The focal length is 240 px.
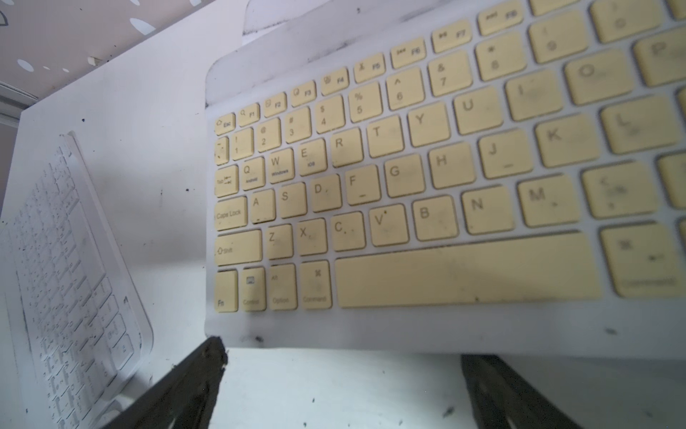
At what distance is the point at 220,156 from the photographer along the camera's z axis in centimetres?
13.6

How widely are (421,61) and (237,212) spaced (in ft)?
0.355

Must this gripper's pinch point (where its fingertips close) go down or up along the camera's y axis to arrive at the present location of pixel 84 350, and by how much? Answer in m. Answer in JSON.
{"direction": "down", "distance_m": 0.048}

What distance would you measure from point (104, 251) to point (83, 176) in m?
0.083

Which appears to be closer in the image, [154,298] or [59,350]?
[154,298]

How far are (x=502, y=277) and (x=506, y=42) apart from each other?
3.18 inches

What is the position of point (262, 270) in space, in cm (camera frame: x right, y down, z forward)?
(-3.7, 2.6, 11.3)

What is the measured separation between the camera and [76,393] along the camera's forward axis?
0.587 feet

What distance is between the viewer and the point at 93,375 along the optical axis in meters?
0.175

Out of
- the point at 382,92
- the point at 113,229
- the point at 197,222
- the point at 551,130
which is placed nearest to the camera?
the point at 551,130

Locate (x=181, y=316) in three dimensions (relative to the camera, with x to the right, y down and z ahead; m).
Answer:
(-0.102, 0.063, 0.154)

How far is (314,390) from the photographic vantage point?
11.5 cm

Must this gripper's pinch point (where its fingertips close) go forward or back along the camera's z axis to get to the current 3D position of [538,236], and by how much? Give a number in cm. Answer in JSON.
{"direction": "back", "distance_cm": 1.7}

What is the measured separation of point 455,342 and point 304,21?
15.7 centimetres

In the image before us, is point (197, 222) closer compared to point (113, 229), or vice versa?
point (197, 222)

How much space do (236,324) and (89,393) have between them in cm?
16.2

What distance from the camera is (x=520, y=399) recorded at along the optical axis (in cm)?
6.4

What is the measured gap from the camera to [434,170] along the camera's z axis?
0.303 ft

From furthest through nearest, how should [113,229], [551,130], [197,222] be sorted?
1. [113,229]
2. [197,222]
3. [551,130]

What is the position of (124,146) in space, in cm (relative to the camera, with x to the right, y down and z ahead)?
(-18.6, -5.2, 20.7)

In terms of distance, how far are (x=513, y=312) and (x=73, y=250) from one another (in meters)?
0.320

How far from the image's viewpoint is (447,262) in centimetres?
8.6

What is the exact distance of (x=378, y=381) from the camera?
105 mm

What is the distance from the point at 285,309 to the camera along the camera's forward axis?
4.17 inches

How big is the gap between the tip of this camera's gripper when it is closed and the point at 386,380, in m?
0.027

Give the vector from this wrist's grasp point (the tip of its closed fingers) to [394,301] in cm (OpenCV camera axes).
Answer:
(1.9, -1.9, -0.4)

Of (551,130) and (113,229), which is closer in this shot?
(551,130)
